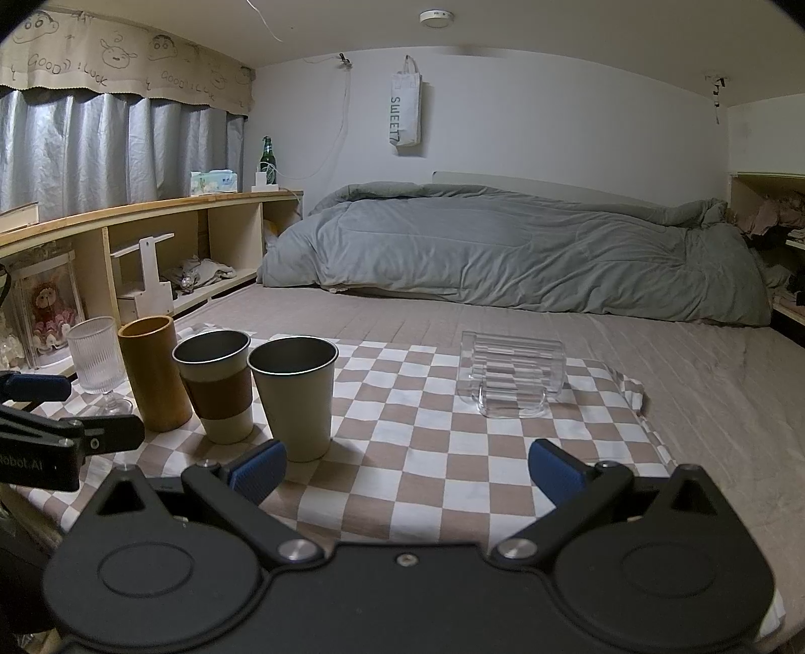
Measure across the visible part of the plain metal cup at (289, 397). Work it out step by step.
Real span ≈ 6.5 cm
Edges: (259, 395), (331, 401)
Span in pixels = sqrt((331 - 259)^2 + (401 - 395)^2) = 72 px
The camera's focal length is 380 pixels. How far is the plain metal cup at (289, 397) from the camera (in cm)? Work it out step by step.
Distance = focal length * real span / span in pixels = 380 * 6.5 / 72 = 34.3 cm
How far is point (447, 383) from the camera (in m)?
0.497
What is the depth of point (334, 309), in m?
1.030
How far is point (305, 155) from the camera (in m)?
1.426
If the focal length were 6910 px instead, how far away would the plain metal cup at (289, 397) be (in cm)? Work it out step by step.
Distance = focal length * real span / span in pixels = 6910 * 6.5 / 72 = 623.8 cm
